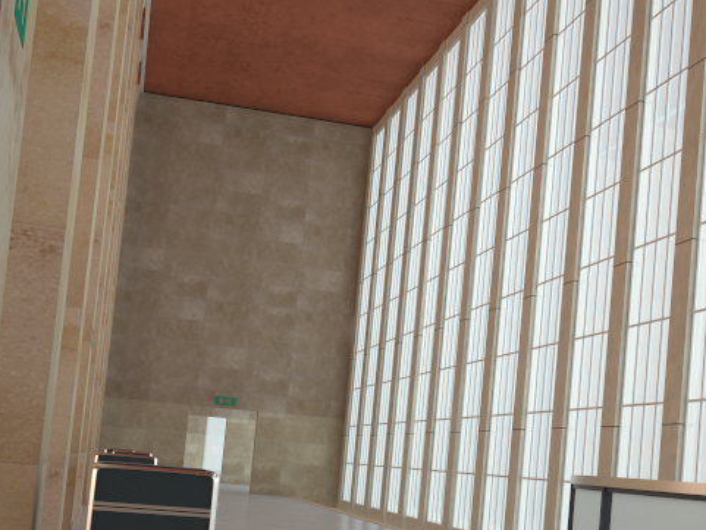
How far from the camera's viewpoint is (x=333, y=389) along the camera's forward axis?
196 ft

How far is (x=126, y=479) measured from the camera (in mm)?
11165

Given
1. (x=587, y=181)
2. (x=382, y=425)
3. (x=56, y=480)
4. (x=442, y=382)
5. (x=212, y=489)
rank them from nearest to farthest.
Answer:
(x=212, y=489), (x=56, y=480), (x=587, y=181), (x=442, y=382), (x=382, y=425)

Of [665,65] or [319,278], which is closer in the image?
[665,65]

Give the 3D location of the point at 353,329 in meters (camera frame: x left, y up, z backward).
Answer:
(-0.02, -2.99, -60.33)

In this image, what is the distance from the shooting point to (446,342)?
42.6 meters

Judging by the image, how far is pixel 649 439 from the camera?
25.1 m

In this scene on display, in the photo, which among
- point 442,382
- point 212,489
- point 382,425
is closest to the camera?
point 212,489

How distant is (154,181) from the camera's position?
59666 mm

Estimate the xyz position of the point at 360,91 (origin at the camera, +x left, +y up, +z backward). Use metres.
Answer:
(-0.37, 7.28, -55.97)

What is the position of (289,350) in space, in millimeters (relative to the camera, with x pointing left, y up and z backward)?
(2832, -3891, -59681)

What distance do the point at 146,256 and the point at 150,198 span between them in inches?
101

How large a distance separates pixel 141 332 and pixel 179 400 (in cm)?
340

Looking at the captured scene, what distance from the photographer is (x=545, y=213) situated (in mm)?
33822

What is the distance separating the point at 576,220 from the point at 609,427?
5.97m

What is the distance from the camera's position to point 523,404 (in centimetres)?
3311

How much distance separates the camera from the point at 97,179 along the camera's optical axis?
18765 mm

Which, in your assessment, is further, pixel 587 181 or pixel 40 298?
pixel 587 181

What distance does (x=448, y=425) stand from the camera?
41169 millimetres

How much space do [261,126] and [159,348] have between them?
11.1m

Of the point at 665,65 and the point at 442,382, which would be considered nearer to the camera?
the point at 665,65

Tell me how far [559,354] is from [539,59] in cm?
953

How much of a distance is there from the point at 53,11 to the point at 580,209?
20.3 m
